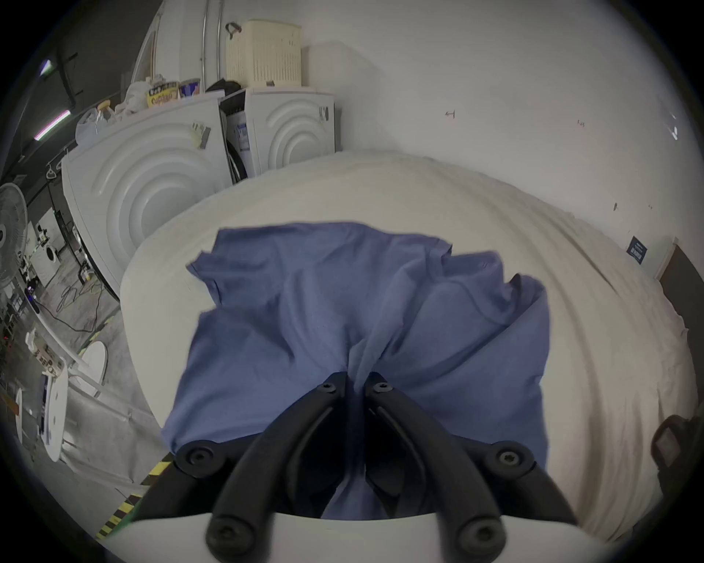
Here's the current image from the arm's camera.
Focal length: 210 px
Need to know the nearer one: pixel <322, 297> or pixel <434, 326>. -> Pixel <434, 326>.
Estimate the camera's range to pixel <175, 309>. -> 8.1 inches.
Any idea how far pixel <451, 309> is from pixel <175, 309>? -> 12.5 inches.
